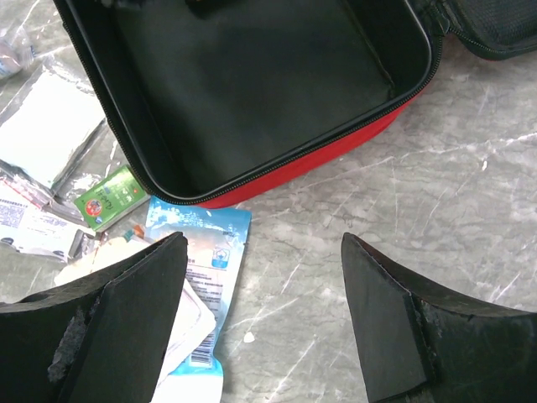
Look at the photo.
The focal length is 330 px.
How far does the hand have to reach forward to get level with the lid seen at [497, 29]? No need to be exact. 15 cm.
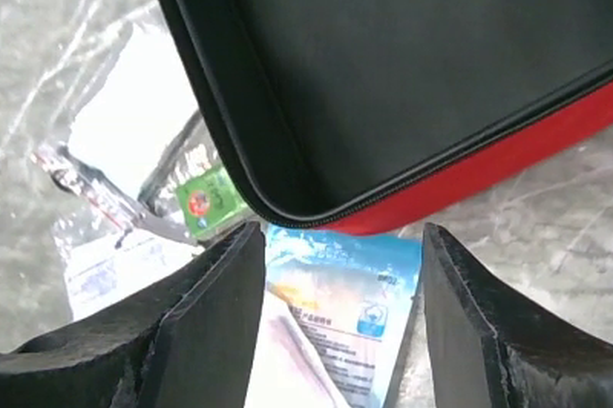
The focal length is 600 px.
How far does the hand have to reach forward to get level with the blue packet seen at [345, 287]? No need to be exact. 8 cm.
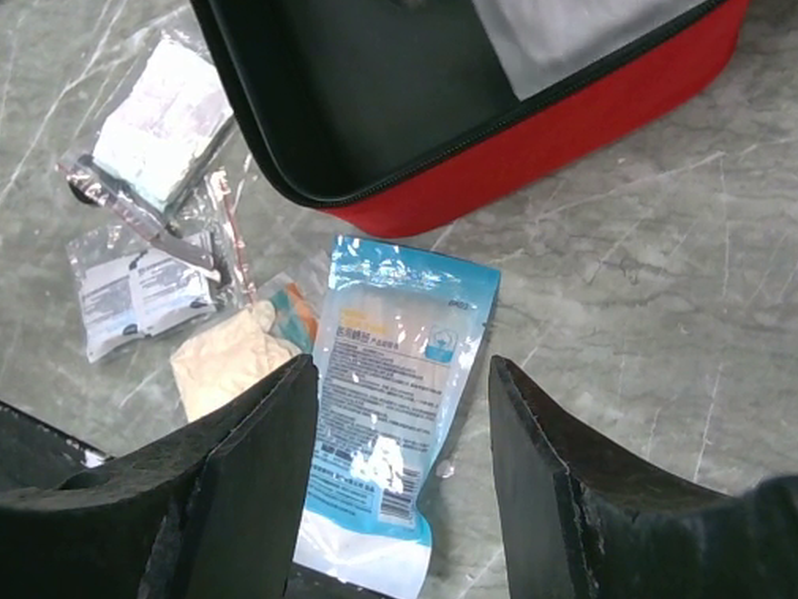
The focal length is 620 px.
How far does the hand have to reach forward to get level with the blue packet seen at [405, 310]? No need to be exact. 12 cm.
